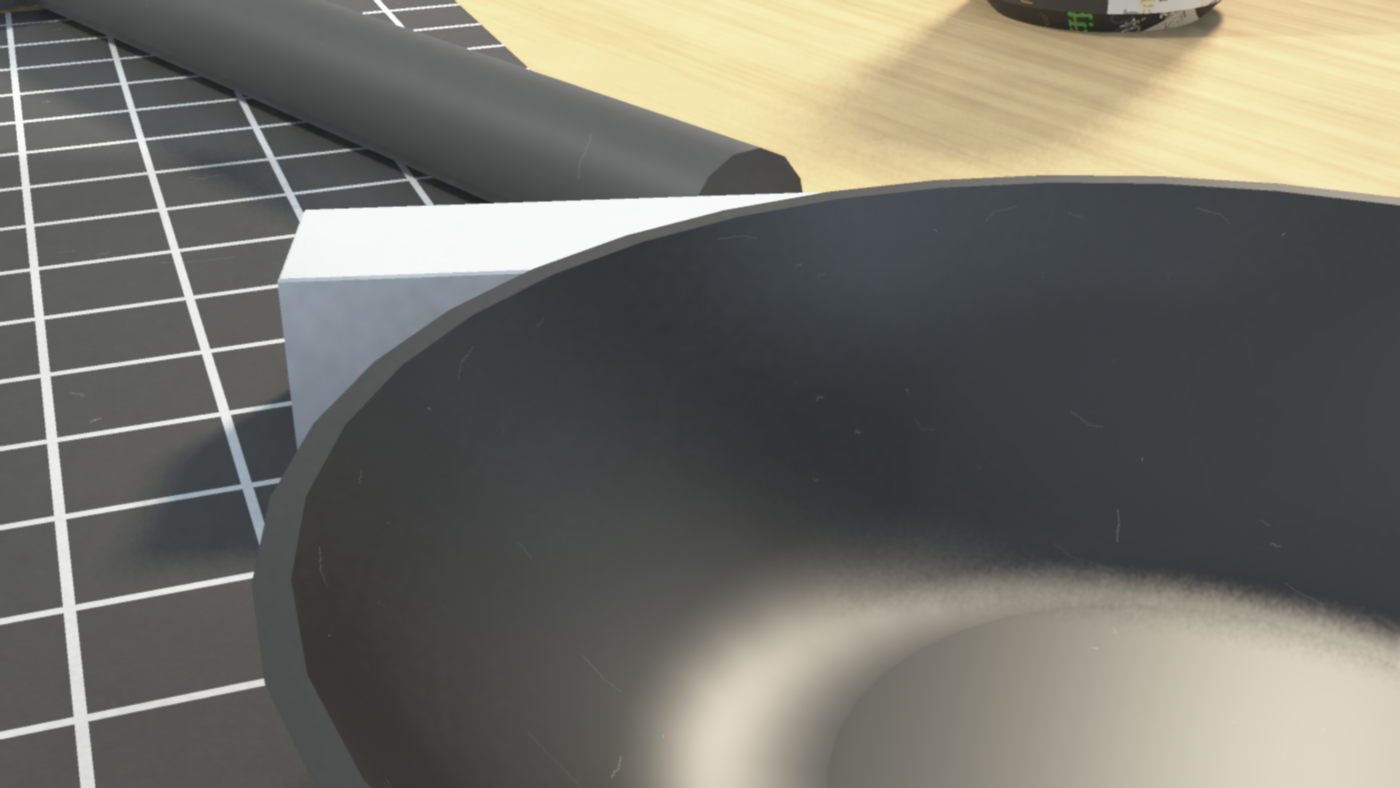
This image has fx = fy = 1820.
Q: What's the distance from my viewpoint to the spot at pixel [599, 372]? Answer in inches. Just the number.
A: 7.9
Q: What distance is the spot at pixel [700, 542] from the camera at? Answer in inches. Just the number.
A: 7.8
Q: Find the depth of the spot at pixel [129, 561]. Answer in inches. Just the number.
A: 8.6
